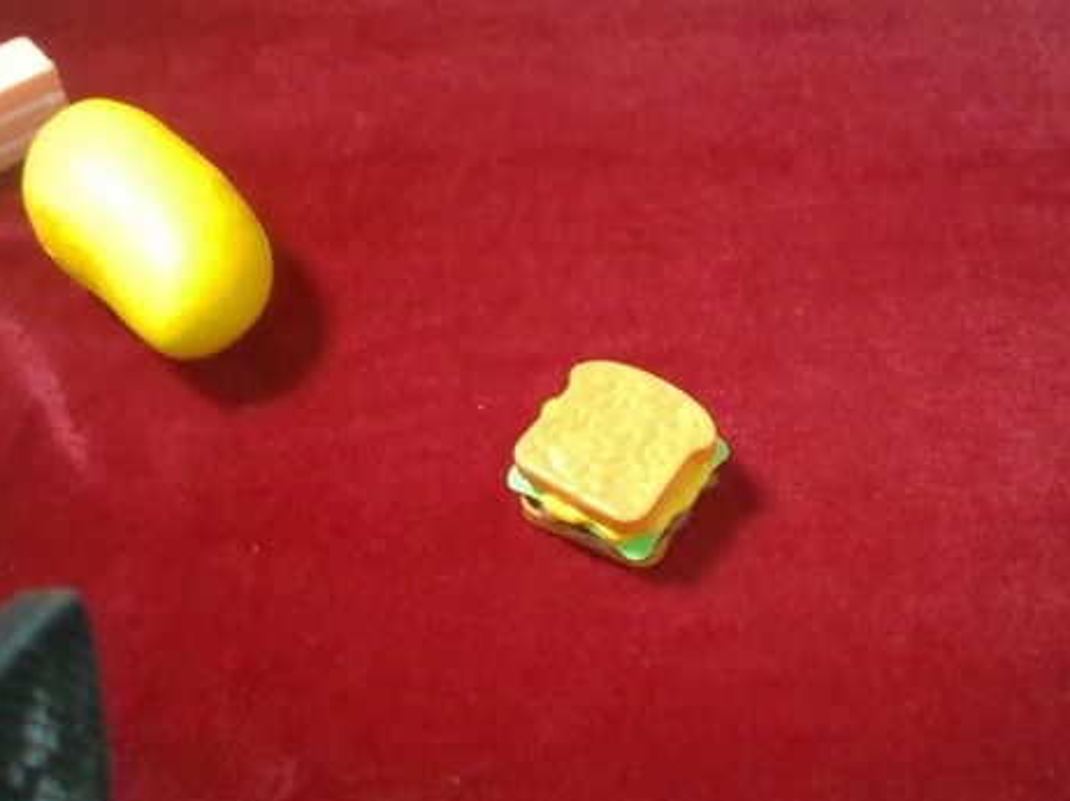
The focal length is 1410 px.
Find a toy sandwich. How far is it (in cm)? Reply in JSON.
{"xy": [618, 456], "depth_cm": 42.6}
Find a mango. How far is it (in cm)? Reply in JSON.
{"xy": [138, 217], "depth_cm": 46.3}
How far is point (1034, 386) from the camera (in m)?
0.477
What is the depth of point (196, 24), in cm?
61.6
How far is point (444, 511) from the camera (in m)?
0.447
